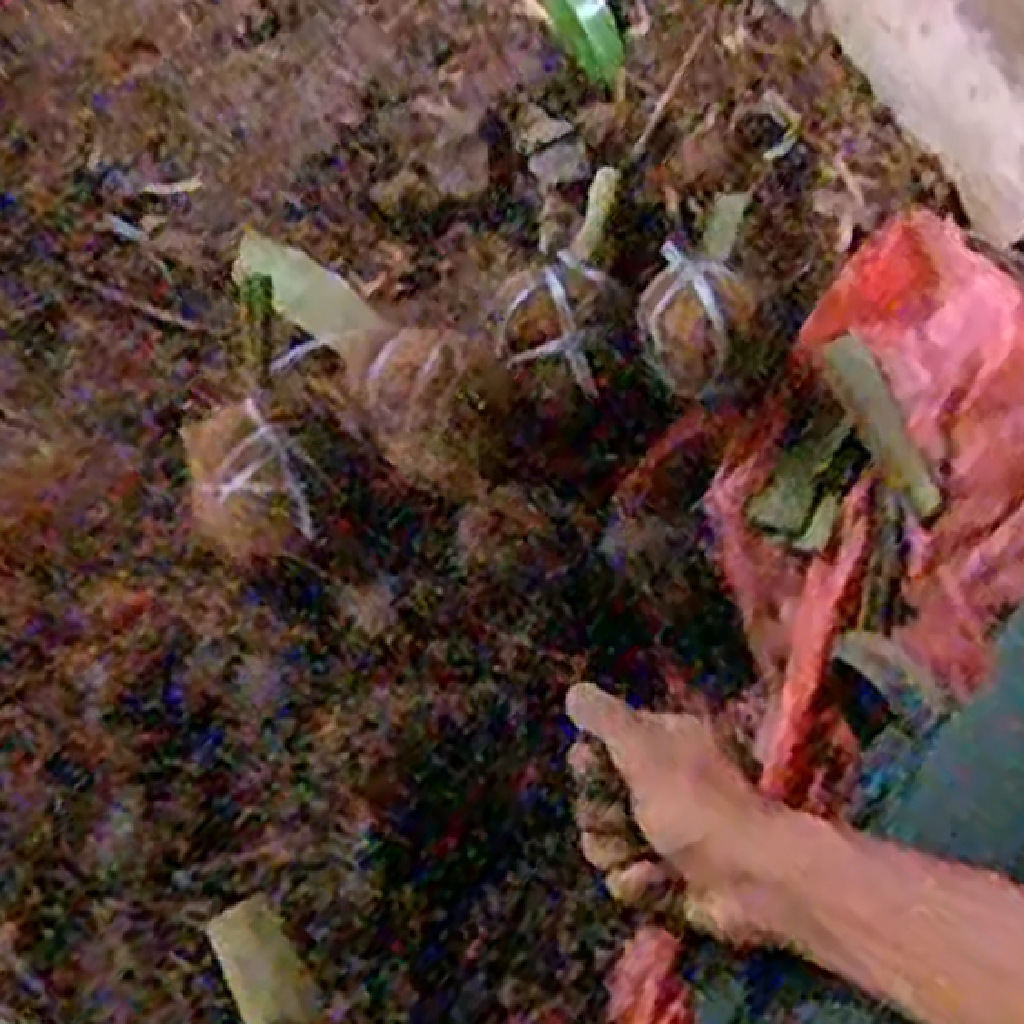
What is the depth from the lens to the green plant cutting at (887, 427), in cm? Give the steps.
Edge pixels: (833, 338), (928, 520)
Physical span parallel to the image plane ≈ 11.9 cm
Span in the image = √((928 - 833)² + (520 - 338)²) = 205 px
Focal length ≈ 1400 px
Depth = focal length × physical span / span in the image = 1400 × 11.9 / 205 = 81.3 cm
